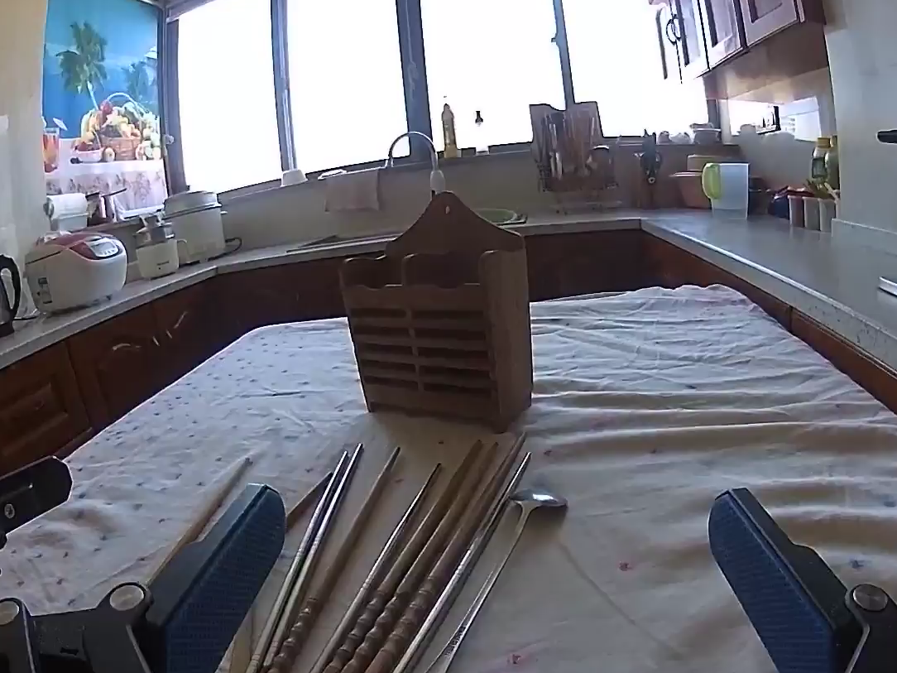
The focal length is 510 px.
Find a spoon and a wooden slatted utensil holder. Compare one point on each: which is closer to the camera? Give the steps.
Spoon: pixel (484, 589), depth ≈ 22.4 cm
Wooden slatted utensil holder: pixel (440, 337), depth ≈ 38.7 cm
Compare the depths: 22.4 < 38.7
Closer: spoon
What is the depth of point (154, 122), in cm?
193.6
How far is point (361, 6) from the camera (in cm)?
190.7
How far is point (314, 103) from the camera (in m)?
2.06
